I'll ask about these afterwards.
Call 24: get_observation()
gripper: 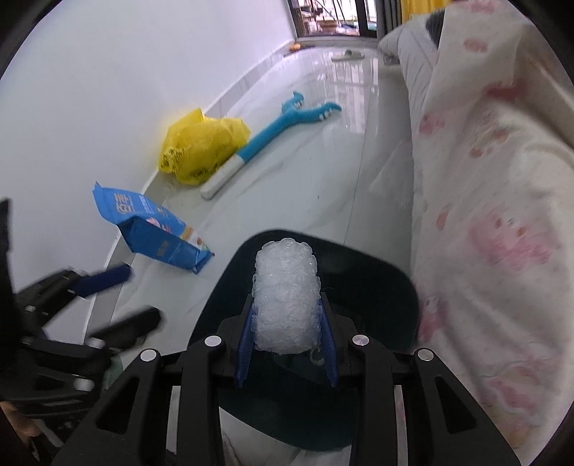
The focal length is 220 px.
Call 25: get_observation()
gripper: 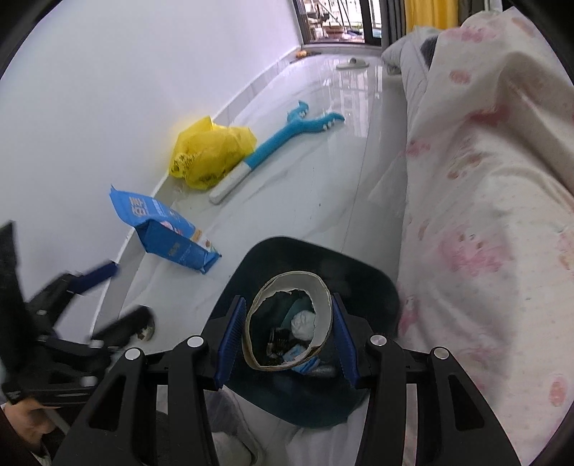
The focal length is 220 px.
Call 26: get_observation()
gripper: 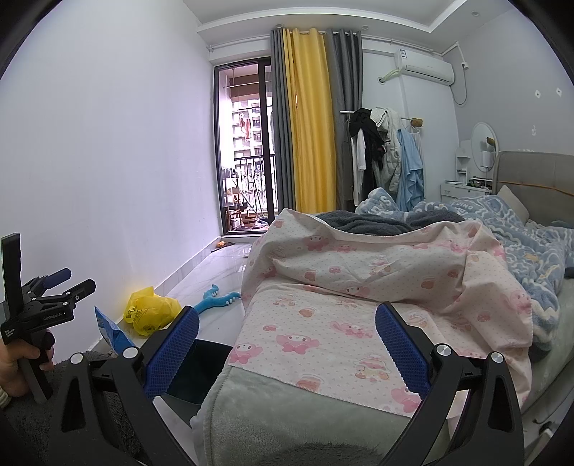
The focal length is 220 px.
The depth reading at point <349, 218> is 24.4 inches.
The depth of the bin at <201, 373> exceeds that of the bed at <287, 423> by 15.9 inches.
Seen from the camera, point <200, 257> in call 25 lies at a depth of 23.8 inches.
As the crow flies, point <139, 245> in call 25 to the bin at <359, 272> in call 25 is 31.4 inches.
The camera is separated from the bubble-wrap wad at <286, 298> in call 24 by 4.2 inches.
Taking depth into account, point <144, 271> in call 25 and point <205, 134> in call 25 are 22.2 inches apart.
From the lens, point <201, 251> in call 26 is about 80.8 inches away.
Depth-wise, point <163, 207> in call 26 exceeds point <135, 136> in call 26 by 15.5 inches.
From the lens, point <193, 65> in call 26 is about 62.6 inches away.
